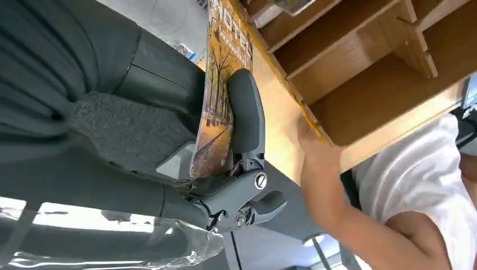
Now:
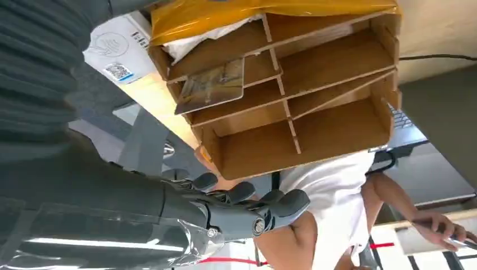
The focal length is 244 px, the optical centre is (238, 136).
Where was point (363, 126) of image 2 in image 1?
out of view
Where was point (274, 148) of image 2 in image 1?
[394, 86]
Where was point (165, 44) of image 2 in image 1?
out of view
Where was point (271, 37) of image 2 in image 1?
out of view
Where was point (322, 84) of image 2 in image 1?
out of view
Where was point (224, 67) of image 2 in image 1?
out of view
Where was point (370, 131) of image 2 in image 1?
out of view
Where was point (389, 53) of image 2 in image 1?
out of view
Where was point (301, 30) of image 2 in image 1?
out of view
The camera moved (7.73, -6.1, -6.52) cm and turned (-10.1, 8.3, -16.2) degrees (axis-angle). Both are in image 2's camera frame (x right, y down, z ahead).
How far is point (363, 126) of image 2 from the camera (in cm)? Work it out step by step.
Match in image 1: out of view, so can't triangulate
Depth ~ 27.1 cm
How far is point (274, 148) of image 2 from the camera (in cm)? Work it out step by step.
Match in image 1: (394, 86)
Lens distortion: small
Corrected for the turn = (394, 86) rotated by (10.1, -8.3, 16.2) degrees = (366, 85)
Shift in x = 366 - 274 = 92 px
Pixels from centre = 366 - 238 = 128 px
Depth = (focal length * move right - pixels from centre * move ahead) / shift = (244 * 7.73 - 128 * (-6.52)) / 92 = (1886.12 - (-834.56)) / 92 = 2720.68 / 92 = 29.6 cm
